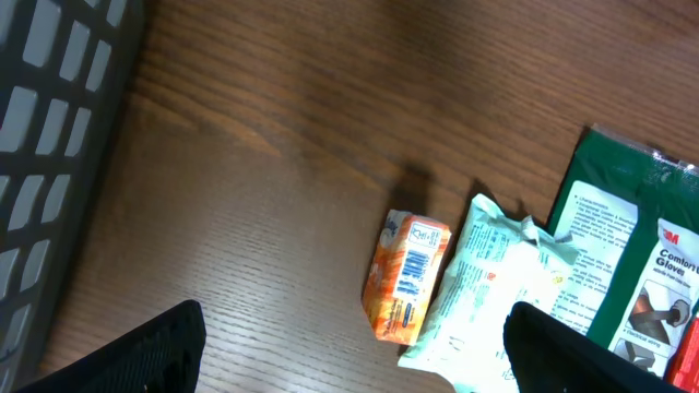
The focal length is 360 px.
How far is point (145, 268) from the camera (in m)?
0.239
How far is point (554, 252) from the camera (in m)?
0.239
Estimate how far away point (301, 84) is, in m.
0.246
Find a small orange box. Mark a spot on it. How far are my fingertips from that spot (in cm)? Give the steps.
Where the fingertips would meet: at (348, 321), depth ≈ 9.5 cm
Small orange box: at (405, 277), depth ≈ 20.3 cm
Ahead = object depth - fingertip depth = 20.3 - 9.5 = 10.8 cm
Right of the fingertips ≈ 3.1 cm
Down from the fingertips ≈ 1.3 cm
Total distance = sqrt(ahead^2 + right^2 + down^2) = sqrt(10.8^2 + 3.1^2 + 1.3^2) = 11.3 cm
